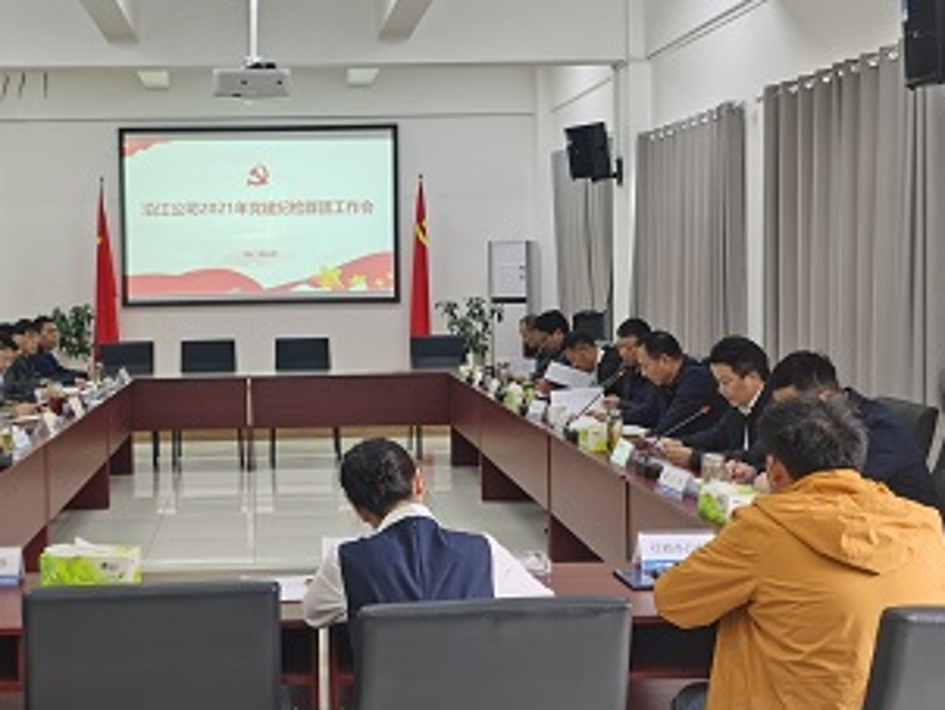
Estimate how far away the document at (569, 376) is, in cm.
699.3
